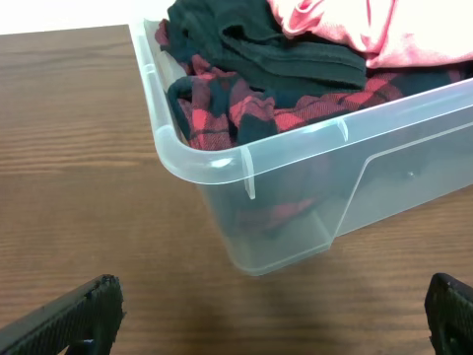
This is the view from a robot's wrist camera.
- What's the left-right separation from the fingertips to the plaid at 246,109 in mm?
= 9 to the left
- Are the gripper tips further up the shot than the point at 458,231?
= no
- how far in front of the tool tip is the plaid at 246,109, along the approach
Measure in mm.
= 81
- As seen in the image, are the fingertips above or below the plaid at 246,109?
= below
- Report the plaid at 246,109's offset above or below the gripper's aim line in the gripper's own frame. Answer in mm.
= 34 up
